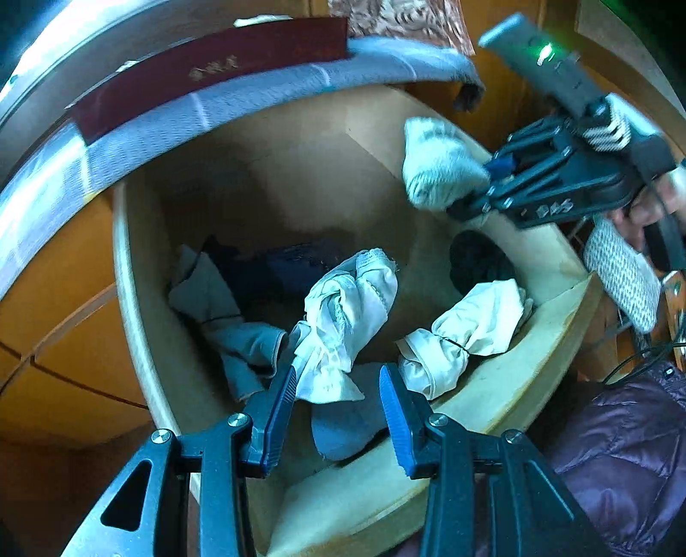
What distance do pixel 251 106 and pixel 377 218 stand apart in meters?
0.210

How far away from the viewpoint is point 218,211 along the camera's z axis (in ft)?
1.001

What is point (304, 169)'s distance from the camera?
34.3 centimetres

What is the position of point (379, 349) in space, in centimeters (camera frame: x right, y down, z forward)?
(4.0, 5.0, 25.3)

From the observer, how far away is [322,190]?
0.331 metres

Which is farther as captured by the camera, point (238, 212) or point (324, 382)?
point (238, 212)

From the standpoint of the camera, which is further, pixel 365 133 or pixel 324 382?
pixel 365 133

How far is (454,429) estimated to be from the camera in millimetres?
71

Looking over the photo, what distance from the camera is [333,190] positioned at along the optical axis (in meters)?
0.332

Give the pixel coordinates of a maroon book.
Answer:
(214, 72)

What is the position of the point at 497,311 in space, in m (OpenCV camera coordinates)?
(0.145, 0.011, 0.209)

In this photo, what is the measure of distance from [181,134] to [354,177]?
25.4 centimetres

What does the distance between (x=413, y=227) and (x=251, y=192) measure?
0.219 metres

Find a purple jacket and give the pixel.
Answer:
(621, 449)

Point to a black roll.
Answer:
[476,256]

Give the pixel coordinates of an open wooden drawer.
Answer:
(492, 385)

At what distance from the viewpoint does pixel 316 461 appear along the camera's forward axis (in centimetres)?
20.4

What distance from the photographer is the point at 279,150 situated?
34.9 centimetres

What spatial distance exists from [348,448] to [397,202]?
29.9cm

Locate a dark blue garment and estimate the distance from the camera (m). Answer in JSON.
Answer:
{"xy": [291, 266], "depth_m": 0.250}

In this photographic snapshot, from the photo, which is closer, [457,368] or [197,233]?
[457,368]

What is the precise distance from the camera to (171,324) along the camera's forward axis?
0.562 ft
